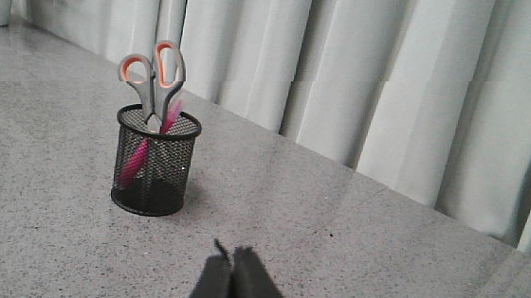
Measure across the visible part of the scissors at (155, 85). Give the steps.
Physical size ≈ 5.8 cm
Edge pixels: (139, 95), (184, 69)
Apparent size = sqrt((184 - 139)^2 + (95 - 69)^2) = 52 px
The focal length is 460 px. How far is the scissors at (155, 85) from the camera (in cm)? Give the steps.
Distance = focal length * physical size / apparent size = 460 * 5.8 / 52 = 51.3 cm
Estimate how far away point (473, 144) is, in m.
0.687
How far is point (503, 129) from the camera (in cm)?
65.7
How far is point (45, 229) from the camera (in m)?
0.436
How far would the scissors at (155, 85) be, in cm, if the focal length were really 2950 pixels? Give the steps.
Distance = focal length * physical size / apparent size = 2950 * 5.8 / 52 = 329.0 cm
